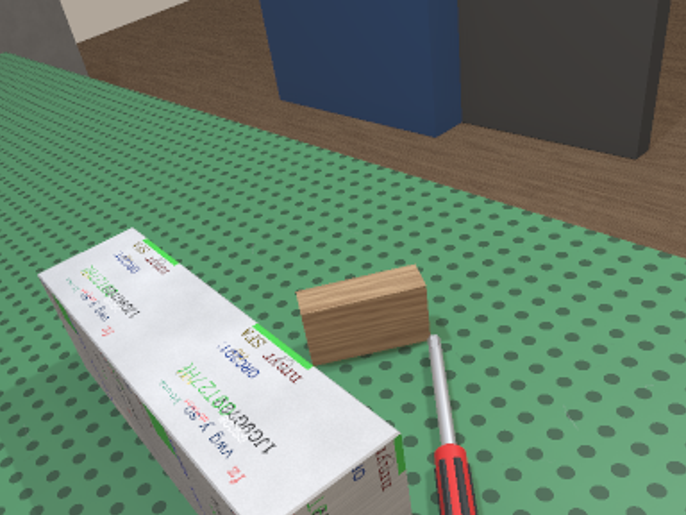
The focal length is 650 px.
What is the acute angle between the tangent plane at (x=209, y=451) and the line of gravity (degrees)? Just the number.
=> 90
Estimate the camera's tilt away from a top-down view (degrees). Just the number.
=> 57
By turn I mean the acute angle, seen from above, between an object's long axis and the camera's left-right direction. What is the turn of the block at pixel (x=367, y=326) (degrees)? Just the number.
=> 11
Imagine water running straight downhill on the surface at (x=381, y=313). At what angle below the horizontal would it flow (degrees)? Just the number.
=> 90
